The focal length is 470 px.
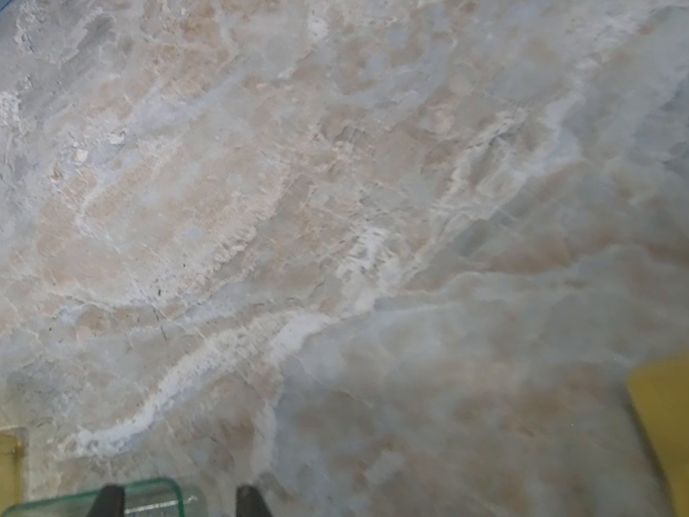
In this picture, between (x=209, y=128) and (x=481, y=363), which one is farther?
(x=209, y=128)

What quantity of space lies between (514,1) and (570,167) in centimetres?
6.1

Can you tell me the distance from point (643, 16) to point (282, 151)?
0.379ft

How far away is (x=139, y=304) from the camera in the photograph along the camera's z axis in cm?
14.9

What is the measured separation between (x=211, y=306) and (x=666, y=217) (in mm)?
127

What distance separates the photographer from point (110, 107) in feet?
0.576

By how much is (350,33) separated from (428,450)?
0.134 metres

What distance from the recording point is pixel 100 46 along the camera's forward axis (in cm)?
18.6

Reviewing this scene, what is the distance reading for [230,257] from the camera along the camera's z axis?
15.5 centimetres

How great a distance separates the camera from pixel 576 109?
0.172 m

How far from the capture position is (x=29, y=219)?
15.9cm

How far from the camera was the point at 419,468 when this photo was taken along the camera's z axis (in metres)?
0.137

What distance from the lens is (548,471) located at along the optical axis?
13.9 centimetres

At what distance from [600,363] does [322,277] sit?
0.233 ft

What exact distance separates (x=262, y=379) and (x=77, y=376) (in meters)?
0.063

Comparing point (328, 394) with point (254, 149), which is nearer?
point (328, 394)

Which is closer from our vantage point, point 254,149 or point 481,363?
point 481,363

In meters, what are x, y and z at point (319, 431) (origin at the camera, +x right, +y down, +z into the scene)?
(-0.009, 0.045, 0.139)

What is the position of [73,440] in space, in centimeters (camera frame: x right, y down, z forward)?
(-8.5, 5.5, 13.4)

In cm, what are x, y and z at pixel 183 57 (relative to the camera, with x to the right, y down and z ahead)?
(-6.5, -7.8, 18.3)

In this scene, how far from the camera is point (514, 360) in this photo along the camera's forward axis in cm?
14.7
